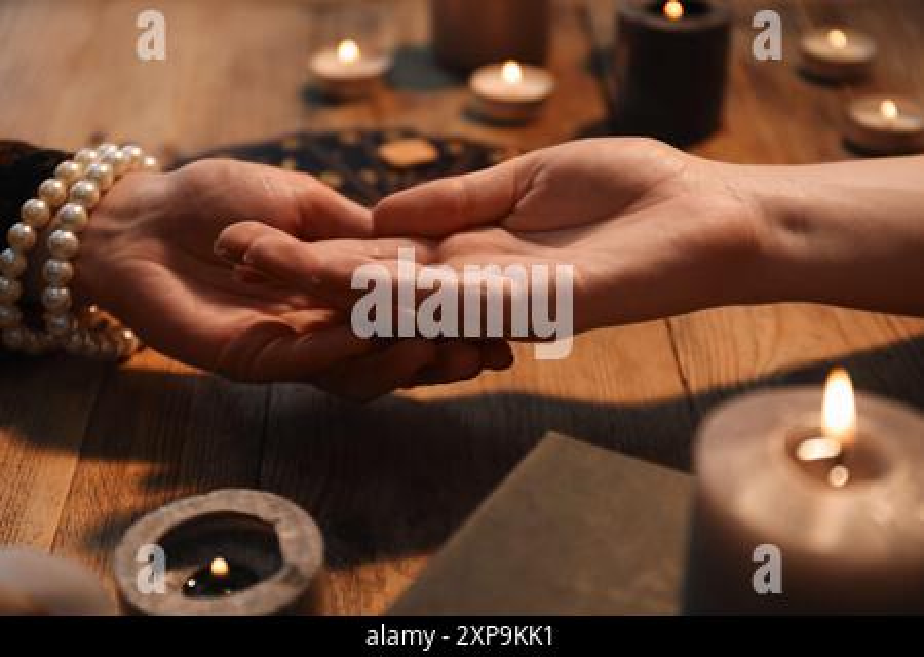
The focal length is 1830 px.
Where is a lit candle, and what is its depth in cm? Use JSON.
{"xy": [348, 70], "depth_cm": 91.0}
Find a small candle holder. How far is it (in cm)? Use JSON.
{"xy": [224, 557], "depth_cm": 57.2}
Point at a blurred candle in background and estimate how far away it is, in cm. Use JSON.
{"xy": [836, 54], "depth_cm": 92.1}
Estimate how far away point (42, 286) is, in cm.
69.4
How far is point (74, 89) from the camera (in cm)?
90.5
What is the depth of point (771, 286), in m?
0.664
